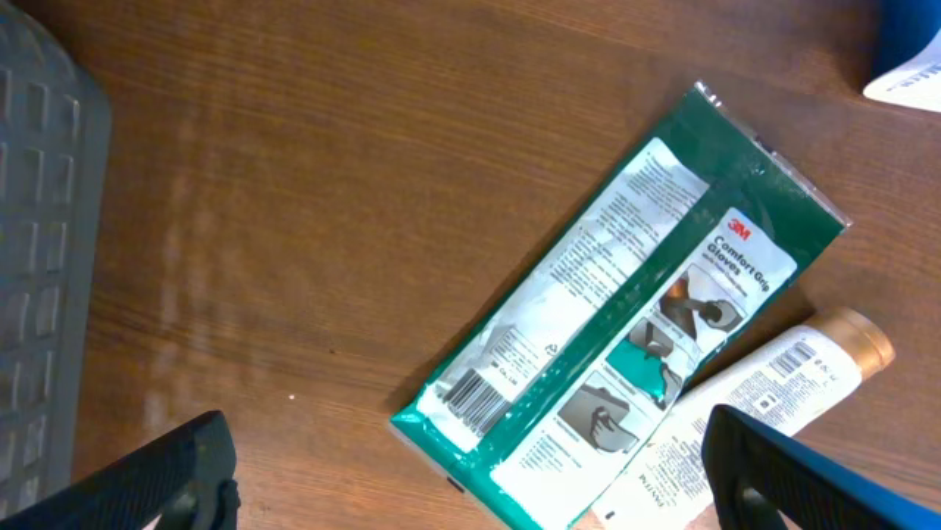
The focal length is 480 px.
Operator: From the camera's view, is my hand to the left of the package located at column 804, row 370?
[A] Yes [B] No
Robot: A
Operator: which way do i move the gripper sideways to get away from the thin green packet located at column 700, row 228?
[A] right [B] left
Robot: B
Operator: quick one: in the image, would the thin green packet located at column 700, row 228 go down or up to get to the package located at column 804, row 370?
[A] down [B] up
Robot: A
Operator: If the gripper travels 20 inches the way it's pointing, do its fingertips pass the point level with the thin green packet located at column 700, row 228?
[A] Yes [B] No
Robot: A
